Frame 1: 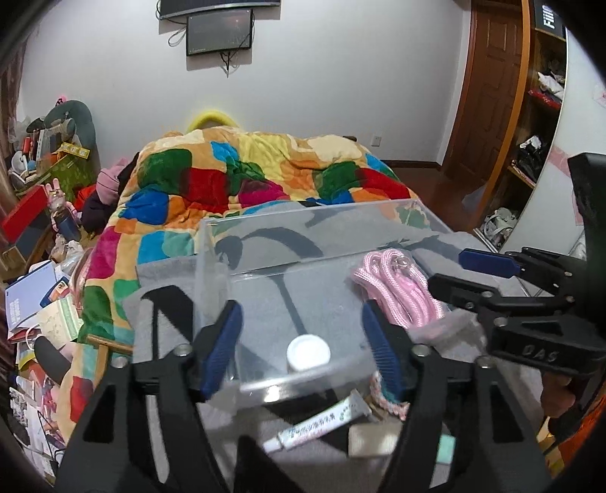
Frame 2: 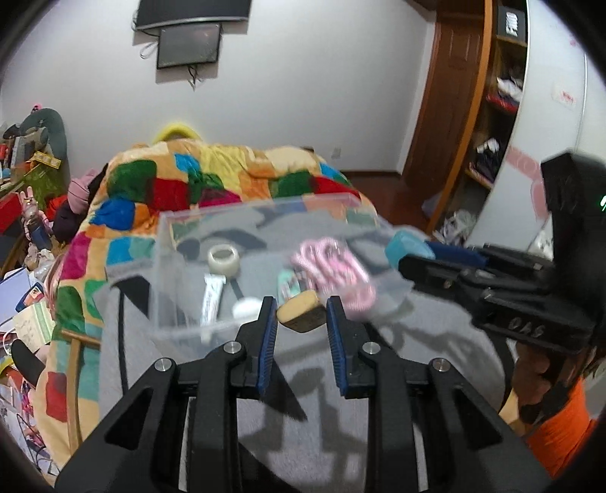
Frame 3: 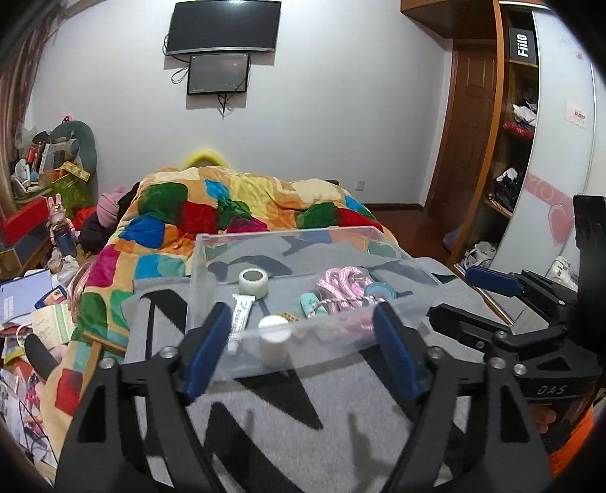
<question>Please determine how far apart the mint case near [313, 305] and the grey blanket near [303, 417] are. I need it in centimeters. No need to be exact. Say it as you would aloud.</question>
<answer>Thirteen centimetres</answer>
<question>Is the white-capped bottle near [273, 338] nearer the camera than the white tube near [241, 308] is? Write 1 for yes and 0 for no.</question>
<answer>1</answer>
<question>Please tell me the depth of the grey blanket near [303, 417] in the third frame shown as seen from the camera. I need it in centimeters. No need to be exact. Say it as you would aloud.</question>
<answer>Sixteen centimetres</answer>
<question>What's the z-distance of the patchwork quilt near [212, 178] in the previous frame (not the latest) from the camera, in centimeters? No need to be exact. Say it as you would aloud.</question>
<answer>Seventy centimetres</answer>
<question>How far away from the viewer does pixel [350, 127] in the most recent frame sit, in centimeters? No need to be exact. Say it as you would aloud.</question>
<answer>One hundred sixty-nine centimetres</answer>
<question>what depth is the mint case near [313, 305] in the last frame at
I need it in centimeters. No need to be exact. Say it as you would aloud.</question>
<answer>Twenty-seven centimetres</answer>
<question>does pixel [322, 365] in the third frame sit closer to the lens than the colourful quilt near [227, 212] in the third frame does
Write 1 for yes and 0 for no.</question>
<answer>1</answer>
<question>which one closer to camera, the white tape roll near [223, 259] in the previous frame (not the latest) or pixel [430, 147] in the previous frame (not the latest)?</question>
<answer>The white tape roll near [223, 259] in the previous frame (not the latest)</answer>
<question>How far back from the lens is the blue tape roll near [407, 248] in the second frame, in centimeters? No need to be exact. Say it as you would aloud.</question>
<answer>Fifteen centimetres</answer>
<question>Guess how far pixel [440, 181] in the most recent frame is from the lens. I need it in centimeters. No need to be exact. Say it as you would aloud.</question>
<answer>Two hundred two centimetres</answer>
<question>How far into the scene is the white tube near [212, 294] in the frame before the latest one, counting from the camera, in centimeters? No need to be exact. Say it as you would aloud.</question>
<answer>Twenty-three centimetres</answer>
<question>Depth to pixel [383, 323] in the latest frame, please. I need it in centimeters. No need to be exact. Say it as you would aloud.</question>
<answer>Ten centimetres</answer>
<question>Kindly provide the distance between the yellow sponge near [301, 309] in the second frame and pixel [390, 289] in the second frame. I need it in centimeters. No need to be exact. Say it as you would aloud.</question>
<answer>Thirteen centimetres</answer>
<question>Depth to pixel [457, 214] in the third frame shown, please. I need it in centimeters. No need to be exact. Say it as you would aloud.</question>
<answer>One hundred eighty-five centimetres</answer>
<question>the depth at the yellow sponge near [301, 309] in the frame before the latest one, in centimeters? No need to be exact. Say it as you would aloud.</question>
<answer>Twelve centimetres</answer>
